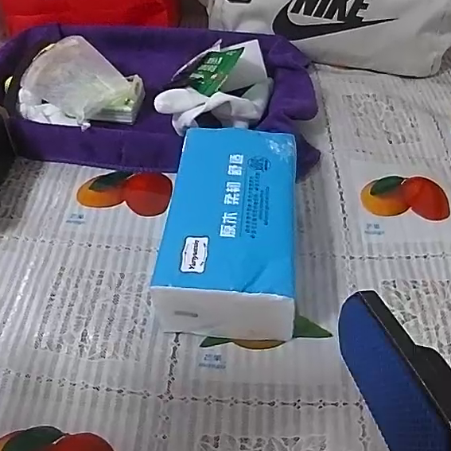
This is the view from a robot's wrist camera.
**Tell me the distance between the camera and the purple cloth tray at pixel (149, 53). (in centimeters)**
59.1 centimetres.

**Tell me the distance between the camera and the blue tissue pack at pixel (224, 258). (in centimeters)**
29.0 centimetres.

**How wide does the blue tissue pack at pixel (224, 258) measure in centimeters?**
8.3 centimetres.

